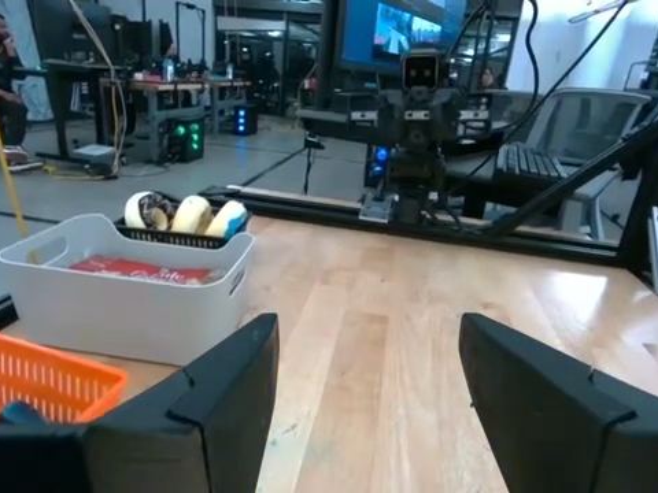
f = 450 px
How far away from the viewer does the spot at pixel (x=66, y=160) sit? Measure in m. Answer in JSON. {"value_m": 4.333}
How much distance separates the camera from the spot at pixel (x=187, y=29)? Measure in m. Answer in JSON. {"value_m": 4.490}
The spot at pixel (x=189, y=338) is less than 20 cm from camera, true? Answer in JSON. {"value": false}
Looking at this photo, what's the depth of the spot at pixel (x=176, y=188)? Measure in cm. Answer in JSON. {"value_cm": 383.1}
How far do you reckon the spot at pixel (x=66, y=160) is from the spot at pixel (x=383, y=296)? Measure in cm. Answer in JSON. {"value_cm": 471.1}
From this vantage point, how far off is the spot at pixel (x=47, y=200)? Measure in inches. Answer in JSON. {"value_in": 131.7}
